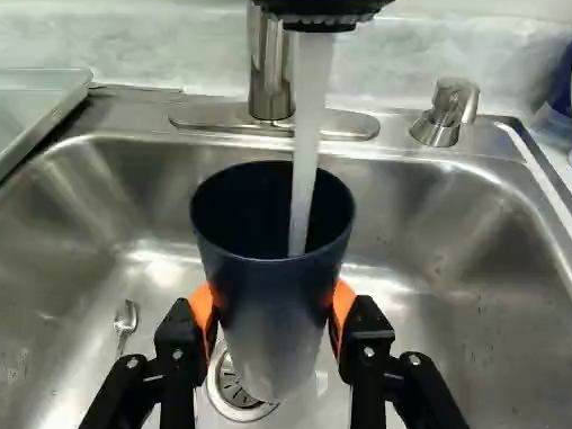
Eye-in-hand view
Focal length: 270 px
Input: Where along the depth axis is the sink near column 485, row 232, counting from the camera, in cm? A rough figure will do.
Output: Approx. 30 cm.
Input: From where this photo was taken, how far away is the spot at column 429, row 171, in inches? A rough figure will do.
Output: Approx. 12 in.
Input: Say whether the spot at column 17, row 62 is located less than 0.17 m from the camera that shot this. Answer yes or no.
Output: No.
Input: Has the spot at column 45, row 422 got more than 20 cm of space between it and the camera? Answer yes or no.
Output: Yes.
